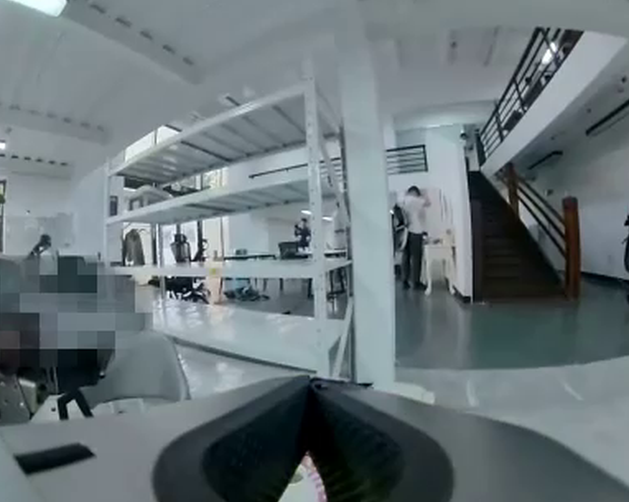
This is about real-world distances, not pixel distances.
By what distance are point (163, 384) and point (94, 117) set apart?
3514mm

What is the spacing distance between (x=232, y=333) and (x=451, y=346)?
1.691 m

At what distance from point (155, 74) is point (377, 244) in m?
2.675

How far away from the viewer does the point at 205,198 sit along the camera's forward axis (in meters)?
1.307

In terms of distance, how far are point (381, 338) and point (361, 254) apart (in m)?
0.519

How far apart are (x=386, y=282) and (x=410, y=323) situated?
137.3 cm

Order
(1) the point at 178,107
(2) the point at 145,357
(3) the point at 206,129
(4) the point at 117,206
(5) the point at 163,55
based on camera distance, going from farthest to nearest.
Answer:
(4) the point at 117,206 → (1) the point at 178,107 → (5) the point at 163,55 → (3) the point at 206,129 → (2) the point at 145,357

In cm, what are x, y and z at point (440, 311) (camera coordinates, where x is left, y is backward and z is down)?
(-149.9, -274.2, 72.5)

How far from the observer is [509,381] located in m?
1.272

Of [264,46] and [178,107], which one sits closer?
[264,46]

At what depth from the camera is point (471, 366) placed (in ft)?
4.782

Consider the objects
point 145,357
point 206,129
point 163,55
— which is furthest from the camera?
point 163,55

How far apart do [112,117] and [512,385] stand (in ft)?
15.925

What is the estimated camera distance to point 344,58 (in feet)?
4.637

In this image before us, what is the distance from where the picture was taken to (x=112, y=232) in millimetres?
4519

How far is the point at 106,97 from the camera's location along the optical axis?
203.8 centimetres

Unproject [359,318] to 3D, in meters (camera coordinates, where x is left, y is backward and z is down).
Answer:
(-0.271, -1.446, 0.404)

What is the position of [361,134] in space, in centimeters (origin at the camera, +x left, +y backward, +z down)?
(-28.5, -140.7, -70.6)

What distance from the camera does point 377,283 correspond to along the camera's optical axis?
141.2 cm

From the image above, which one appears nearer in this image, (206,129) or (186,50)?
(206,129)

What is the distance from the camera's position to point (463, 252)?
3008 millimetres

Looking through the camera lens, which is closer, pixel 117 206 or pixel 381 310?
pixel 381 310

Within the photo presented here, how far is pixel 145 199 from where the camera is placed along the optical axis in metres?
1.781
